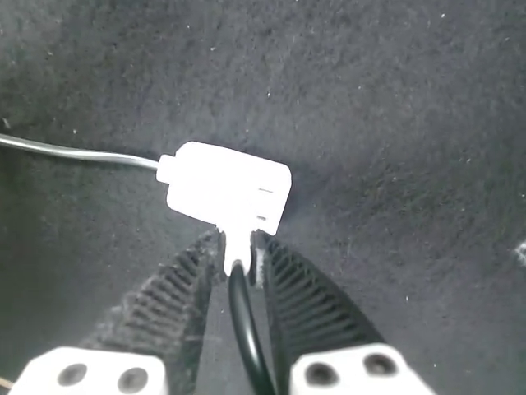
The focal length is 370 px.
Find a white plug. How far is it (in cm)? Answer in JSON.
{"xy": [227, 188], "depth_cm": 15.4}
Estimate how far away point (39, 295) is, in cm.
19.0
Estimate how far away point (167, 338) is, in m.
0.083
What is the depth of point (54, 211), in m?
0.175
